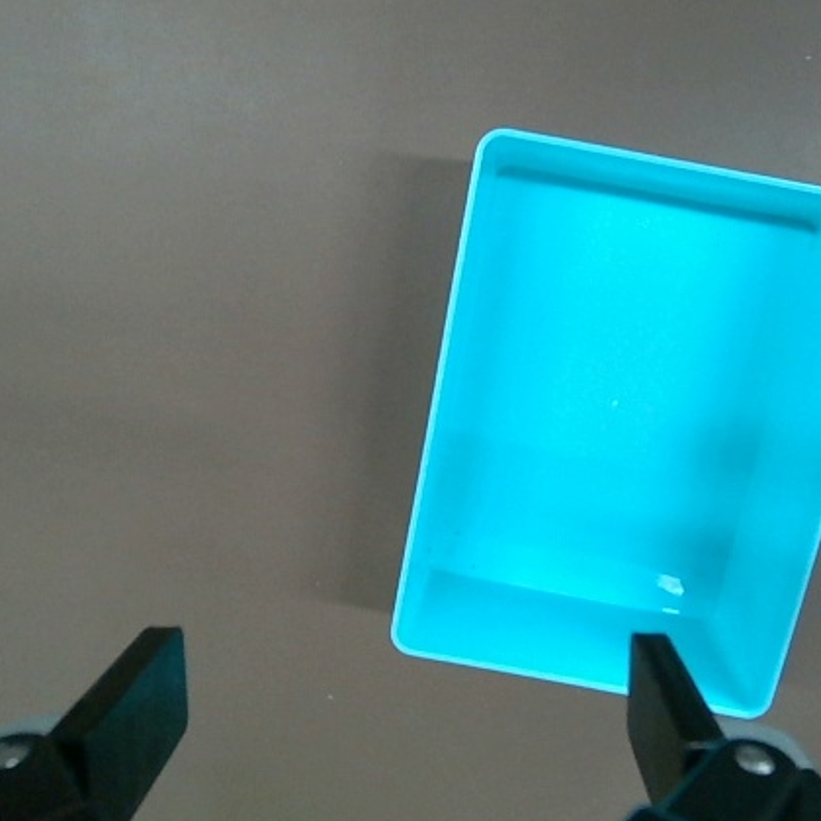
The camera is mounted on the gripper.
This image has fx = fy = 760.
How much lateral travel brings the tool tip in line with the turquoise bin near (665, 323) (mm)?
154 right
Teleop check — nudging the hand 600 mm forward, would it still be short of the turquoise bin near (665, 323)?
no
